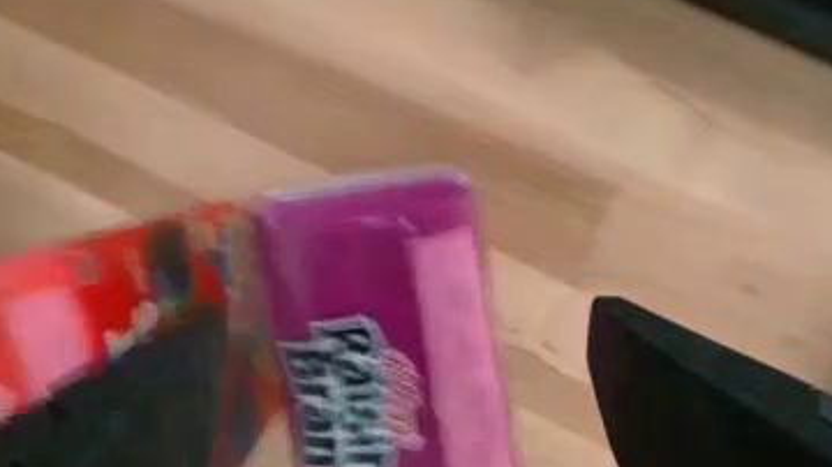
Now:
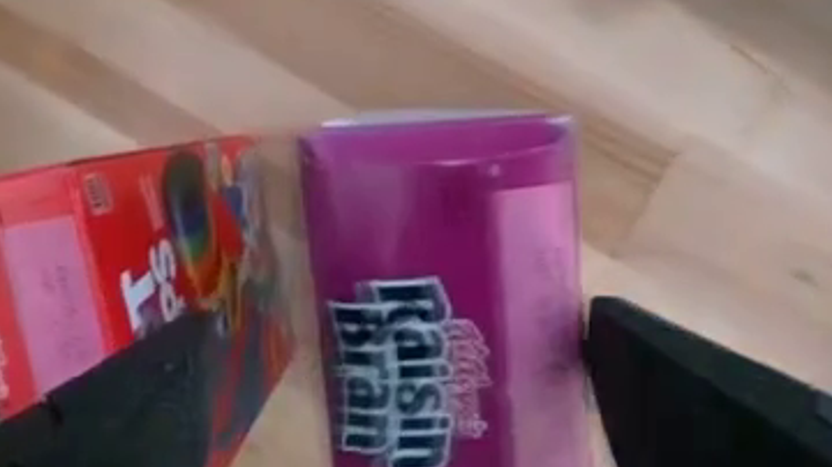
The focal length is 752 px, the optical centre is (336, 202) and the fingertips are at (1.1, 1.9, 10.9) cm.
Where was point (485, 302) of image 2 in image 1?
[414, 334]
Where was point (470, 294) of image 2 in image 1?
[400, 329]
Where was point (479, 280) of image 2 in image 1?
[407, 316]
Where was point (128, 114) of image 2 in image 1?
[121, 190]
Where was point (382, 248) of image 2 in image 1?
[322, 295]
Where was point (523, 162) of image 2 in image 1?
[433, 216]
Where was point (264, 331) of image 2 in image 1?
[253, 378]
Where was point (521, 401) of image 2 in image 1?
[450, 417]
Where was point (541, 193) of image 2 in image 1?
[450, 240]
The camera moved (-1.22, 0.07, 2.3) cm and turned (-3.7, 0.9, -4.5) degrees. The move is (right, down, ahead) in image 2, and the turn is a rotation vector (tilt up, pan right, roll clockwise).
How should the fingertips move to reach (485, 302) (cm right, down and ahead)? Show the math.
Match in image 1: (414, 334)
Lens distortion: small
With the camera's turn undone = (414, 334) rotated by (3.7, -0.9, 4.5) degrees = (393, 290)
Disparity in x = 393 - 485 = -92 px
Pixels from centre = 393 - 336 = 57 px
Depth = (focal length * move right - pixels from centre * move ahead) / disparity = (752 * (-1.22) - 57 * 2.3) / (-92) = (-917.44 - 131.1) / (-92) = -1048.54 / (-92) = 11.4 cm
Right of the camera = (x - centre x) * depth / focal length = (485 - 336) * 11.4 / 752 = 2.3 cm
Down from the camera = (y - centre y) * depth / focal length = (302 - 202) * 11.4 / 752 = 1.5 cm
Offset = (right, down, depth) - fingertips = (2.3, 1.5, 11.4) - (1.1, 1.9, 10.9) = (1.2, -0.4, 0.5) cm
Between the fingers? maybe
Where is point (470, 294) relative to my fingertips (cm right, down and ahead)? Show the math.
Match in image 1: (400, 329)
Lens distortion: small
With the camera's turn undone = (400, 329) rotated by (3.7, -0.9, 4.5) degrees = (379, 284)
Disparity in x = 379 - 470 = -91 px
Pixels from centre = 379 - 336 = 43 px
Depth = (focal length * move right - pixels from centre * move ahead) / disparity = (752 * (-1.22) - 43 * 2.3) / (-91) = (-917.44 - 98.9) / (-91) = -1016.34 / (-91) = 11.2 cm
Right of the camera = (x - centre x) * depth / focal length = (470 - 336) * 11.2 / 752 = 2.0 cm
Down from the camera = (y - centre y) * depth / focal length = (294 - 202) * 11.2 / 752 = 1.4 cm
Offset = (right, down, depth) - fingertips = (2.0, 1.4, 11.2) - (1.1, 1.9, 10.9) = (0.9, -0.5, 0.3) cm
Between the fingers? yes
